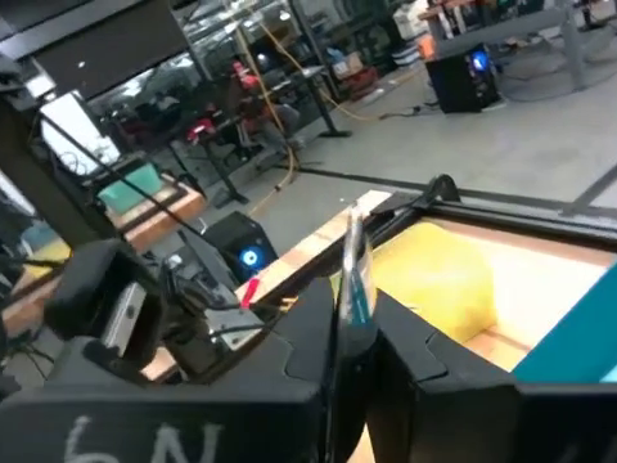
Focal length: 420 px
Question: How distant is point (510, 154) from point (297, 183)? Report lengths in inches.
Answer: 80.6 in

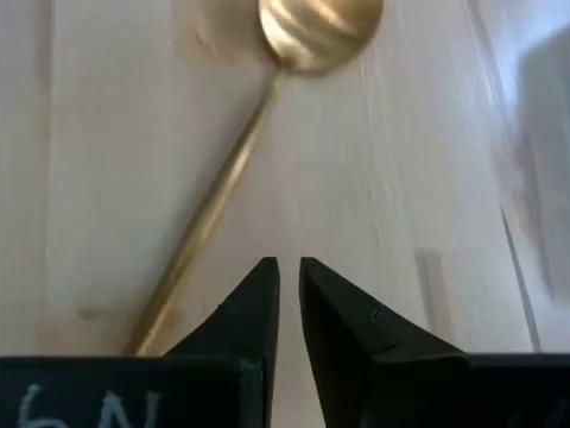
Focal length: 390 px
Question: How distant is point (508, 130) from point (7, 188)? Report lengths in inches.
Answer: 7.9 in

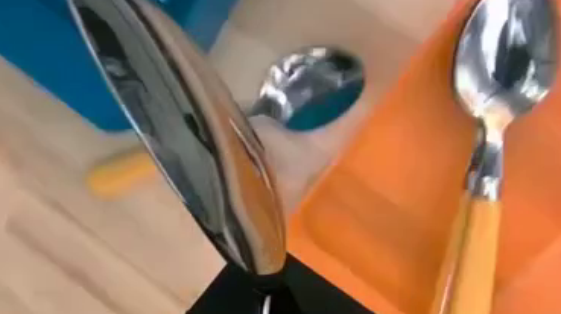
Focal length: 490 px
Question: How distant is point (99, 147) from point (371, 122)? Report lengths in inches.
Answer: 6.7 in

